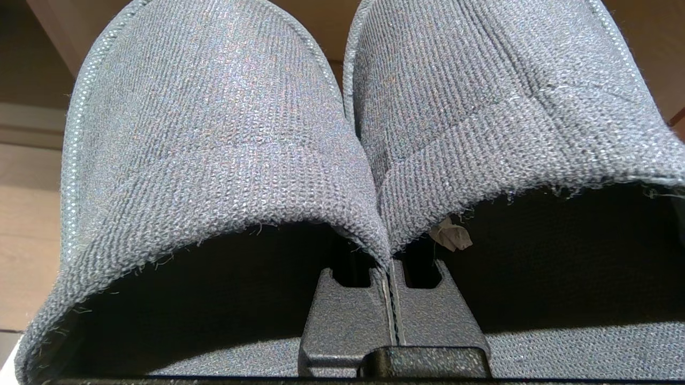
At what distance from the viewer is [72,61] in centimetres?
66.4

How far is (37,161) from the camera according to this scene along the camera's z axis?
87.0 centimetres

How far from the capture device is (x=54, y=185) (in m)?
0.833

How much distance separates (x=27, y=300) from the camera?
0.678m

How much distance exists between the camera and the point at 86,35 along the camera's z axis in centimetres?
66.6

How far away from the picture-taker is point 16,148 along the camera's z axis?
2.916ft

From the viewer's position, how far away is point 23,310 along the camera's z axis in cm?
66.6

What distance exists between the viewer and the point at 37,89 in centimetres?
90.7
